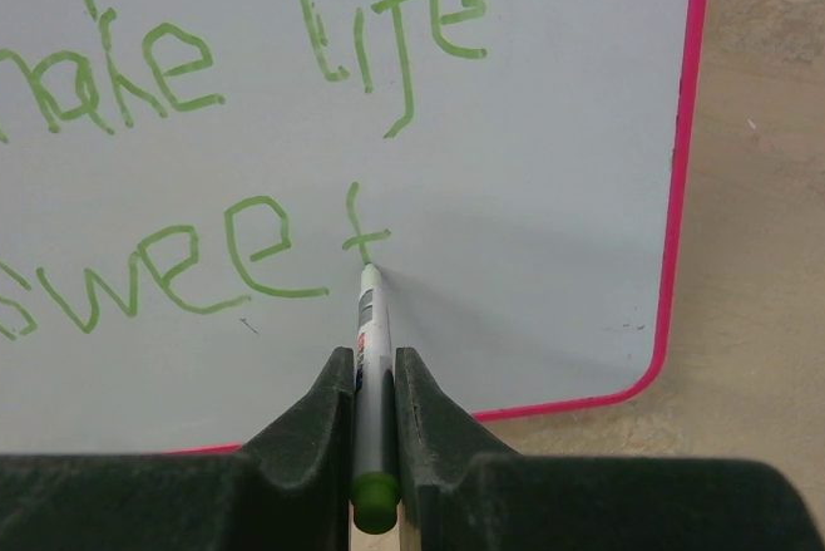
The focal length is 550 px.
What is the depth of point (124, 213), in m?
0.210
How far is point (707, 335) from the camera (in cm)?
29.2
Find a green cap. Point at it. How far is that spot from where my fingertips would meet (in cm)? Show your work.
Where the fingertips would meet: at (377, 358), depth ≈ 15.0 cm
Green cap: at (374, 488), depth ≈ 9.5 cm
Ahead = object depth − fingertip depth = 9.5 − 15.0 = -5.5 cm
Right of the fingertips ≈ 0.0 cm
Down from the fingertips ≈ 1.7 cm
Straight-line distance = √(ahead² + right² + down²) = √((-5.5)² + 0.0² + 1.7²) = 5.8 cm
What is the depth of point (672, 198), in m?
0.208
